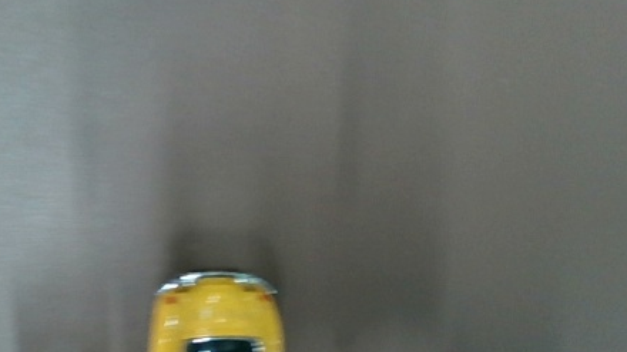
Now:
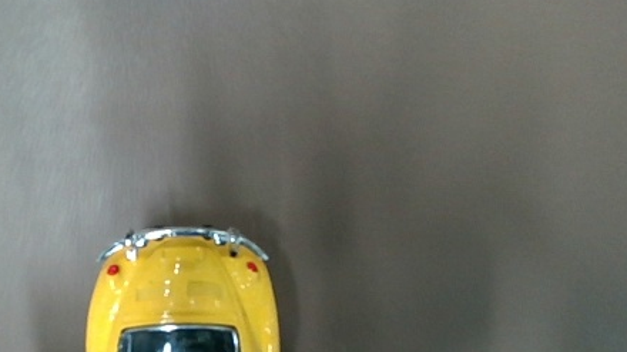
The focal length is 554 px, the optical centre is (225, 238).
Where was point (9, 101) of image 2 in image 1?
[73, 197]
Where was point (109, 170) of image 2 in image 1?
[150, 259]
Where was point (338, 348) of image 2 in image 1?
out of view
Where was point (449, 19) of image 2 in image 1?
[429, 164]
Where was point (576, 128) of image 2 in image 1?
[517, 252]
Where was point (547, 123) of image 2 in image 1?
[496, 247]
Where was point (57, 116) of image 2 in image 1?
[113, 212]
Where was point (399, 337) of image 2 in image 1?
out of view
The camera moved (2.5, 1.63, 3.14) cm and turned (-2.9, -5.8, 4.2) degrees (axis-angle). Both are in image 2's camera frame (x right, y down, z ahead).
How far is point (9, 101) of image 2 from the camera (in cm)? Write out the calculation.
In image 1: (73, 197)
Lens distortion: small
Corrected for the turn = (73, 197) rotated by (2.9, 5.8, -4.2) degrees = (128, 179)
Parallax in x = 128 - 9 = 119 px
Pixels from centre = 128 - 225 = -97 px
Depth = (focal length * move right - pixels from centre * move ahead) / parallax = (554 * 2.5 - (-97) * 3.14) / 119 = (1385 - (-304.58)) / 119 = 1689.58 / 119 = 14.2 cm
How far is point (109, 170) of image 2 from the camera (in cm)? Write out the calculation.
In image 1: (150, 259)
Lens distortion: small
Corrected for the turn = (150, 259) rotated by (2.9, 5.8, -4.2) degrees = (207, 234)
Parallax in x = 207 - 109 = 98 px
Pixels from centre = 207 - 225 = -18 px
Depth = (focal length * move right - pixels from centre * move ahead) / parallax = (554 * 2.5 - (-18) * 3.14) / 98 = (1385 - (-56.52)) / 98 = 1441.52 / 98 = 14.7 cm
